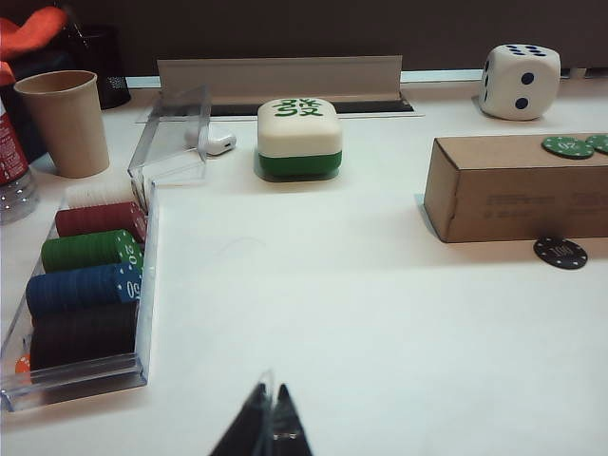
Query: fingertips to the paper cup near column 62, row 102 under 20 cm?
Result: no
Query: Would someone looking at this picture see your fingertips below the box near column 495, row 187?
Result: yes
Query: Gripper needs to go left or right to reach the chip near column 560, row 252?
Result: right
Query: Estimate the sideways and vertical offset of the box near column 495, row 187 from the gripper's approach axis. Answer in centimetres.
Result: right by 14.7 cm / down by 5.3 cm
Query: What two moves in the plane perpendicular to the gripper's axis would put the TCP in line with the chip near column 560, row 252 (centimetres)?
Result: right by 20.4 cm / down by 10.3 cm
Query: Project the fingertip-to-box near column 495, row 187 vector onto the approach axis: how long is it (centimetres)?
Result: approx. 24.1 cm
